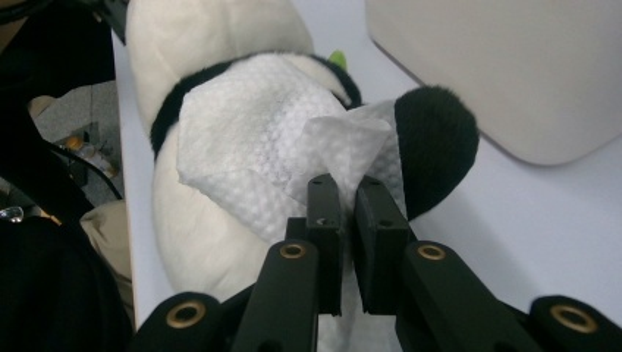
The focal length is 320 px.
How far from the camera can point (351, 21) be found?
0.38m

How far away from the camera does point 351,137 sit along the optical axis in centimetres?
10.2

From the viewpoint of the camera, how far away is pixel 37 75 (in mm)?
369

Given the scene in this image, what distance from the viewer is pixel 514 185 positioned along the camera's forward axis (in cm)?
23.6

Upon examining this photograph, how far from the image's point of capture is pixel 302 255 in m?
0.07

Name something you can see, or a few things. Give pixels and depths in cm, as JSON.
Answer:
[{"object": "wet wipe", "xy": [250, 157], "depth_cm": 11.5}]

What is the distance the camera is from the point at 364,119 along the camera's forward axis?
109 mm

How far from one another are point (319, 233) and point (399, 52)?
11.04 inches

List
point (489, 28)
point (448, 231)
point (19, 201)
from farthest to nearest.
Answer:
point (19, 201), point (448, 231), point (489, 28)

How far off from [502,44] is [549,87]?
0.04 metres

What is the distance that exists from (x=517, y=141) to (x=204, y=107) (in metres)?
0.22

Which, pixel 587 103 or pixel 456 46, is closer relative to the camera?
pixel 587 103

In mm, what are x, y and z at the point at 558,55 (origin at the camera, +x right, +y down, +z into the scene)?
(133, -65, 170)

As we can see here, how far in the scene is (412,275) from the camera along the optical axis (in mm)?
64

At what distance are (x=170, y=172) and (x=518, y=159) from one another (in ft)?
0.81

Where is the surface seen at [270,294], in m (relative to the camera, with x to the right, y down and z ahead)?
(-0.007, 0.021, 0.057)

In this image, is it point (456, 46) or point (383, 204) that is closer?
point (383, 204)

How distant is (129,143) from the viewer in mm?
330
